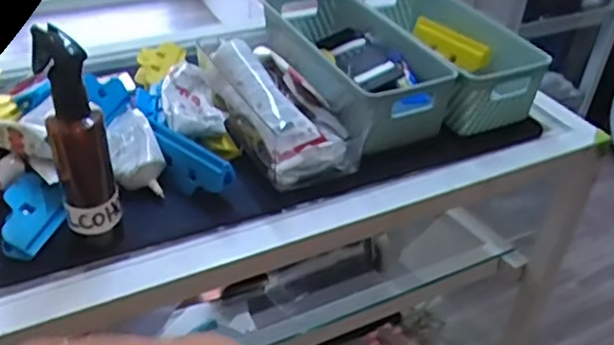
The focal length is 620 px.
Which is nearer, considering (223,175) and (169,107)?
(223,175)

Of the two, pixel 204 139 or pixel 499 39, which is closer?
pixel 204 139

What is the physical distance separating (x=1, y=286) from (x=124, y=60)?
0.311m

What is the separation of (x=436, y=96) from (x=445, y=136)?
0.055 m

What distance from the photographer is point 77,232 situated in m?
0.452

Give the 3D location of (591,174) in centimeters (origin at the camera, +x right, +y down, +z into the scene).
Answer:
(29.7, 0.2, 64.9)

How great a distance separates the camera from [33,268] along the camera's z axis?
1.484 feet

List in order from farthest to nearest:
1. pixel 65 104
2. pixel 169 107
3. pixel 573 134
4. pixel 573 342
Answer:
1. pixel 573 342
2. pixel 573 134
3. pixel 169 107
4. pixel 65 104

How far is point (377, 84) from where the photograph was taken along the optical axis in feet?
1.952

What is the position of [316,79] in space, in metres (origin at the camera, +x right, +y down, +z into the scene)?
(0.009, -0.085, 0.569)

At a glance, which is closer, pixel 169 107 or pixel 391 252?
pixel 169 107

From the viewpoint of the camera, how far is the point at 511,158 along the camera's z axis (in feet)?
1.979

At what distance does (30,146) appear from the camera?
47.6cm

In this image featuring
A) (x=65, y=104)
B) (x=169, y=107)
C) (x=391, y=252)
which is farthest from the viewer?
(x=391, y=252)

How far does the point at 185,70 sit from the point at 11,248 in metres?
0.222

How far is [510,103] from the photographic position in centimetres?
61.7

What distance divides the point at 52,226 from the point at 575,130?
49.5 cm

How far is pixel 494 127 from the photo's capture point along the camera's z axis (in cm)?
61.5

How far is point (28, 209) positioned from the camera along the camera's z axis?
1.539 ft

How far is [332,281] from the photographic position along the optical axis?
1.001 m

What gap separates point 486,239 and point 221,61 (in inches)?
16.06

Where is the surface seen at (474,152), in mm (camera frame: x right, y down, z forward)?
(164, -20, 606)

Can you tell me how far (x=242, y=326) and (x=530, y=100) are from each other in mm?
592
